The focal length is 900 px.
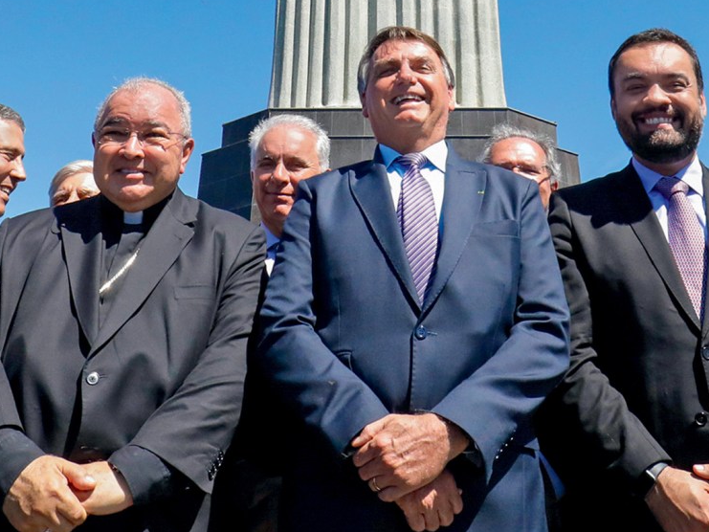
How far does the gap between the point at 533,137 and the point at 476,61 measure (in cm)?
578

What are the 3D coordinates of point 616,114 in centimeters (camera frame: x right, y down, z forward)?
(115, -66, 389)

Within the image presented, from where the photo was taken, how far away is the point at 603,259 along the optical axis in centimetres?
356

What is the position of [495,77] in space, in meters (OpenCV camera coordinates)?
(1.78, -2.38, 11.31)

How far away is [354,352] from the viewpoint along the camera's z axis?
10.4ft

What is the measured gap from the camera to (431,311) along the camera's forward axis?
125 inches

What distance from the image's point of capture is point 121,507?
3.04 meters

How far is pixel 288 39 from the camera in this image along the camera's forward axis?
11.8 m

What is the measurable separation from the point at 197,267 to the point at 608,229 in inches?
65.1

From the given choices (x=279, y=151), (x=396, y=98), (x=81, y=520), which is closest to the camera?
(x=81, y=520)

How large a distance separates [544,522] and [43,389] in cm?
184

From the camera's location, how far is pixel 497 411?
2.95 meters

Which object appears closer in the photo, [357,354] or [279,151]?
[357,354]

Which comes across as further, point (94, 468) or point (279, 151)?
point (279, 151)

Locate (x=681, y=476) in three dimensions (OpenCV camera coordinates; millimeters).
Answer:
(1146, 740, 3113)

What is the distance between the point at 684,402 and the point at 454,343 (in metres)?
0.93

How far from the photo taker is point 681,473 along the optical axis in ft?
10.3

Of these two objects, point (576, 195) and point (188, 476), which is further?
point (576, 195)

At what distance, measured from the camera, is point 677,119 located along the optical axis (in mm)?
3738

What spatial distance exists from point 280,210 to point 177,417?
6.76 feet

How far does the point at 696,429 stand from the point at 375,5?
9314 mm

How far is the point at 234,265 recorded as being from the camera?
12.0 ft

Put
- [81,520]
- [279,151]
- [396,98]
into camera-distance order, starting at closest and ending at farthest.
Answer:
[81,520] → [396,98] → [279,151]
